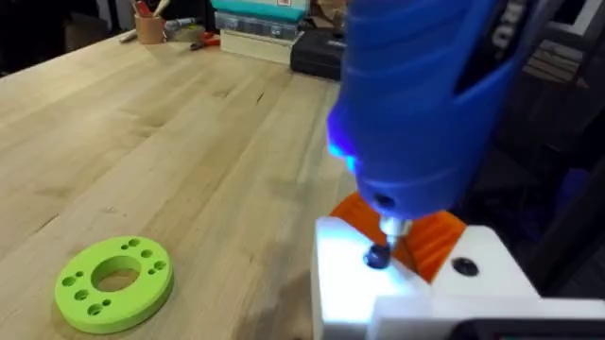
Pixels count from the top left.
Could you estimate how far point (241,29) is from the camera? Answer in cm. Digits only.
71.5

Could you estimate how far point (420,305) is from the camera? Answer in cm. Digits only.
7.2

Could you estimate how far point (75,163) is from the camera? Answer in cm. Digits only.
39.9

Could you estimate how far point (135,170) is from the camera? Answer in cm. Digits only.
40.4

